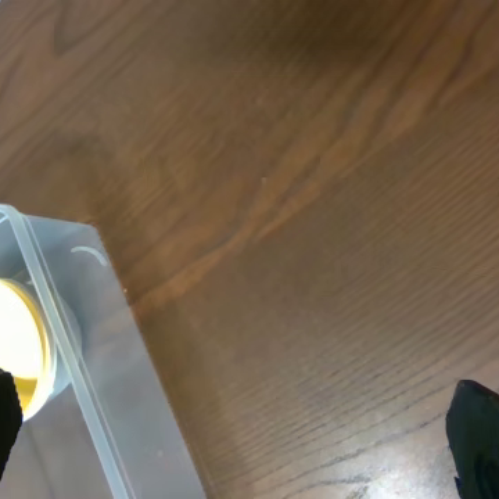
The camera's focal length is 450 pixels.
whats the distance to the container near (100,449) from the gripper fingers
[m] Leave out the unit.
0.215
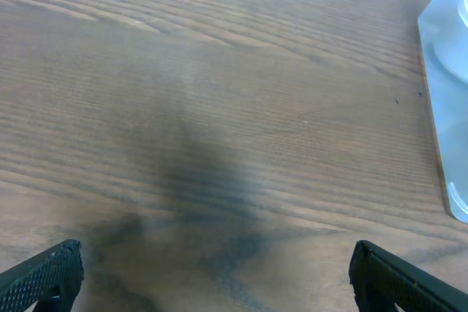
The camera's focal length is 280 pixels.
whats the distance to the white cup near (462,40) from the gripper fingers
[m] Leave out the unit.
0.372
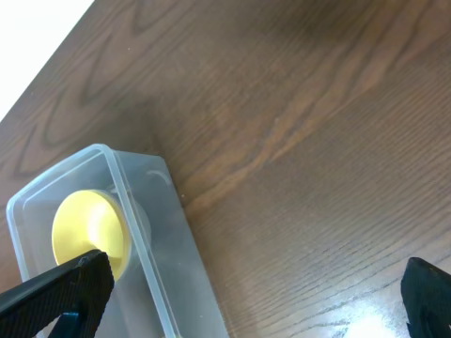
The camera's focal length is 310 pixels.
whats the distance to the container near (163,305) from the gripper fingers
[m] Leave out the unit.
0.214
